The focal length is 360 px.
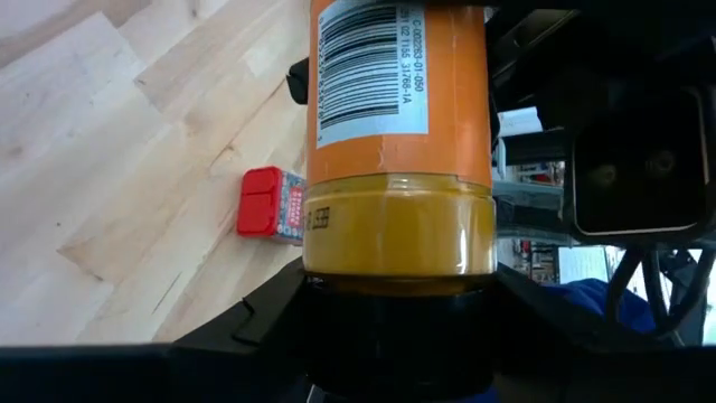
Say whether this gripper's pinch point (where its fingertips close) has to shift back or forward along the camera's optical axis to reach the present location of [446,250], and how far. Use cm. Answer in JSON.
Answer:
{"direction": "back", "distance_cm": 3.9}

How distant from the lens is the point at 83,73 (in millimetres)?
239

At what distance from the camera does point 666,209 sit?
0.109 m

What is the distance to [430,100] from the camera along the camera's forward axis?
74 millimetres

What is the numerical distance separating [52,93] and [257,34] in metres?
0.211

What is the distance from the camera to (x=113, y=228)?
0.249 meters

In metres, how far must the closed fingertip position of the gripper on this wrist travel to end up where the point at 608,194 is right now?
0.082

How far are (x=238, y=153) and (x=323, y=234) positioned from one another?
30.0 cm

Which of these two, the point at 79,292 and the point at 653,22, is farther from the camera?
the point at 79,292

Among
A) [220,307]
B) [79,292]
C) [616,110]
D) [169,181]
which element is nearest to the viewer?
[616,110]

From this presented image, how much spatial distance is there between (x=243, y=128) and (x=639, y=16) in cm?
33.3

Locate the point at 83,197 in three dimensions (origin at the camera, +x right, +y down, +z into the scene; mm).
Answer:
(-182, -5, 235)

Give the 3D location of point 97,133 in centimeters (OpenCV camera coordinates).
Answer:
(-17.9, -4.9, 24.5)

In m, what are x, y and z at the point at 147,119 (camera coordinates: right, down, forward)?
(-0.164, -0.066, 0.275)

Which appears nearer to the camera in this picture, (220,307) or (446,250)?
(446,250)

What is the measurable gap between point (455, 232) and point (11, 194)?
0.840 ft

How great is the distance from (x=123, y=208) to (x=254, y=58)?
0.204 m

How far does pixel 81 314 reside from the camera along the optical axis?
0.755ft

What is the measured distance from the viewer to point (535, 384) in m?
0.072

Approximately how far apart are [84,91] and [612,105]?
296mm

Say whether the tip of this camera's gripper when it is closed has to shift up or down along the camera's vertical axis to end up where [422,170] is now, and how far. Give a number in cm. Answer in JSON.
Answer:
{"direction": "up", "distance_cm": 2.6}

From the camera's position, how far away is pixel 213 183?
32.3 cm

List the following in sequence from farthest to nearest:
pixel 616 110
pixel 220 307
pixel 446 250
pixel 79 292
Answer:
1. pixel 220 307
2. pixel 79 292
3. pixel 616 110
4. pixel 446 250

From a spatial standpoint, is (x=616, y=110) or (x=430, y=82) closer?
(x=430, y=82)

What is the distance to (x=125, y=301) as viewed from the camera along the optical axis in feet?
0.833

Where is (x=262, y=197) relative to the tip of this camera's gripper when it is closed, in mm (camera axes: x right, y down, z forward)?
(-101, -26, 224)

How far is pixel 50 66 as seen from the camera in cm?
22.4
